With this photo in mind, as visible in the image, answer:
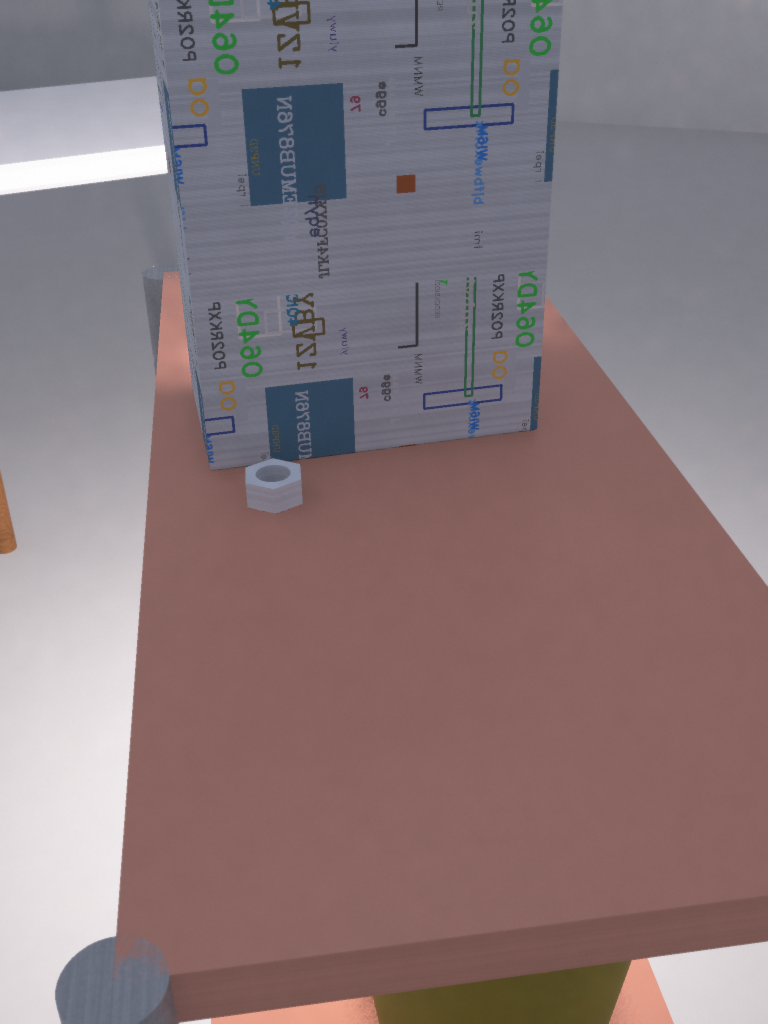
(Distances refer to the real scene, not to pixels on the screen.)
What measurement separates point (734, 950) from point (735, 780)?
0.73 meters

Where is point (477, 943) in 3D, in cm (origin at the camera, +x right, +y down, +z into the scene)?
(1.7, 7.7, 20.1)

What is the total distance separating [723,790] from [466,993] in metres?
0.10

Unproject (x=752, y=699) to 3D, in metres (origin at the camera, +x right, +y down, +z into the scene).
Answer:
(0.083, 0.042, 0.252)

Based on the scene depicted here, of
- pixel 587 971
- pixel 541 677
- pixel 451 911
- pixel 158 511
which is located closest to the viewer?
pixel 451 911

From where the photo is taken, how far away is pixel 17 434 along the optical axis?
1.65 meters

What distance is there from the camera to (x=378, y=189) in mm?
313

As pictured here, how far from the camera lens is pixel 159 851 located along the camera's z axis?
21.7 centimetres

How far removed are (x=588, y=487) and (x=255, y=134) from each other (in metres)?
0.14

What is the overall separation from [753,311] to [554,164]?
3.549 ft

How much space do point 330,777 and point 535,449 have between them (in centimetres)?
15.5

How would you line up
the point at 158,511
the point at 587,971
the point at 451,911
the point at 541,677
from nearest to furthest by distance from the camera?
the point at 451,911
the point at 541,677
the point at 587,971
the point at 158,511

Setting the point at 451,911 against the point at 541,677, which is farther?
the point at 541,677

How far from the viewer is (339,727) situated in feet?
0.81

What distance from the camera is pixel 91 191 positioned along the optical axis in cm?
278.0

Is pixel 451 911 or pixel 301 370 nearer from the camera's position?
pixel 451 911

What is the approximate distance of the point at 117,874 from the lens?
37.36 inches

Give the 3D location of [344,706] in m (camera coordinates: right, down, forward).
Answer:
(-0.009, 0.044, 0.252)

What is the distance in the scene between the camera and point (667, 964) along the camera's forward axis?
2.838 ft

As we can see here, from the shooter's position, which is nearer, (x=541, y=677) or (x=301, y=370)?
(x=541, y=677)

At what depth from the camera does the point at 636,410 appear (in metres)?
1.69

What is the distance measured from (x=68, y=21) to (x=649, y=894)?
407.0 cm

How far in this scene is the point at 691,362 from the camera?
1.83m
